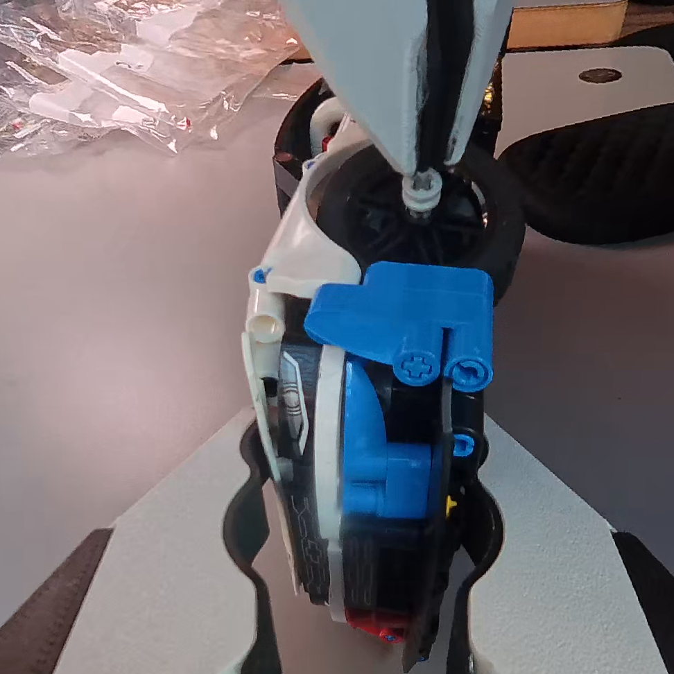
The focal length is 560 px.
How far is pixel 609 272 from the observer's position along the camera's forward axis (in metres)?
0.31

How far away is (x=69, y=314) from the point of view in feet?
1.13

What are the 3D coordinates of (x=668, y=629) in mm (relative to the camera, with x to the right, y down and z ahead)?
(45, 40, 67)

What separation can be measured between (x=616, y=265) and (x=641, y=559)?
0.887 feet

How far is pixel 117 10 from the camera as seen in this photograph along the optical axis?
60.9 centimetres

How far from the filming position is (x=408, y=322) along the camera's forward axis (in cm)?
9.2

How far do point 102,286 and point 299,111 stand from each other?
7.95 inches

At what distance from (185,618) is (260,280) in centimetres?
6.6

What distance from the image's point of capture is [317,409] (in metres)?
0.10

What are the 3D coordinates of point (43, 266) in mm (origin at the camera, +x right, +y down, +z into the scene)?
(-189, -38, 393)

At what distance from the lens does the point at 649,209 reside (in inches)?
12.94

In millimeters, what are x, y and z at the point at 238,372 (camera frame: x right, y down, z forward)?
(-49, 21, 284)

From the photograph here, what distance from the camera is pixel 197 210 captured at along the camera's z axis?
433 mm

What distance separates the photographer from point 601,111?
0.48 m

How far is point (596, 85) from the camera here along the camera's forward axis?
526mm

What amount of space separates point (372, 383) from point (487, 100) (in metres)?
0.19
